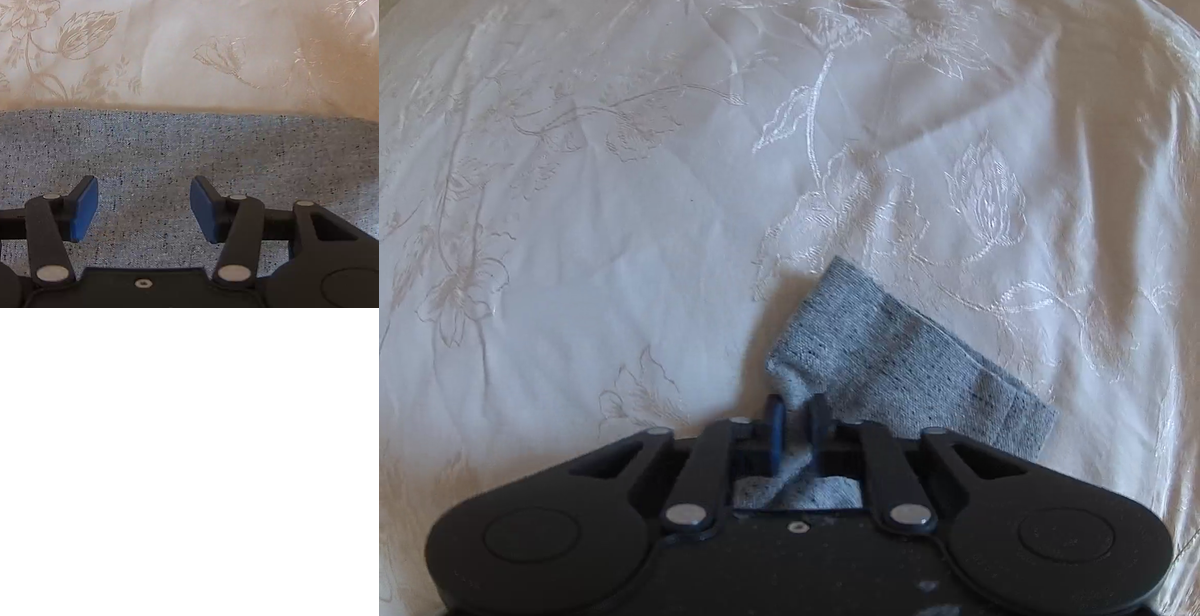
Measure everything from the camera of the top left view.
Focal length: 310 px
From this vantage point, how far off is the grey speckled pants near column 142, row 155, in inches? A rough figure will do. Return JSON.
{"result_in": 10}
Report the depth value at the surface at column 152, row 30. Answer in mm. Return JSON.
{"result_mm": 274}
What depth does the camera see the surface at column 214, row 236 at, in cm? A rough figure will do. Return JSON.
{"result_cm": 11}
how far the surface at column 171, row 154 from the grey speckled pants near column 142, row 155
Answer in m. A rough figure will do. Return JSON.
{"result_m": 0.02}
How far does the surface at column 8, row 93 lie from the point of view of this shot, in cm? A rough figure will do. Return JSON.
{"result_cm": 25}
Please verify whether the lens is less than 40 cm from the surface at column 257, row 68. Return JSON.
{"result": true}
